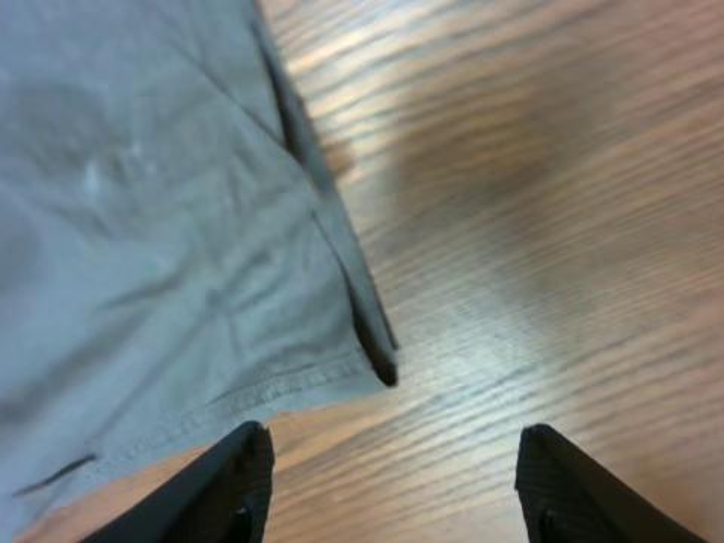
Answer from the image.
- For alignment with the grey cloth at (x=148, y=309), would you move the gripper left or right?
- left
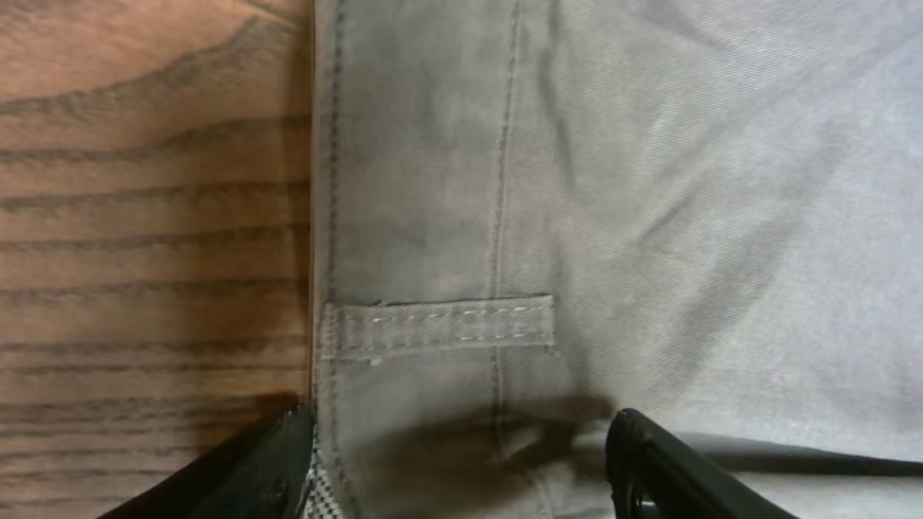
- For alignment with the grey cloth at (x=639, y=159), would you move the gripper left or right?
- right
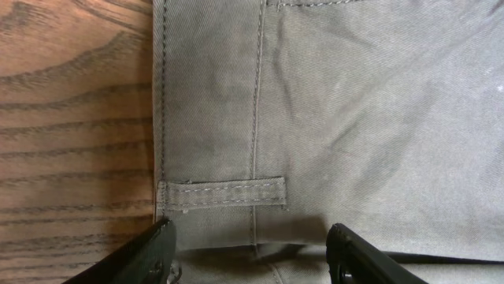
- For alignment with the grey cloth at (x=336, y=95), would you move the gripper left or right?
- right
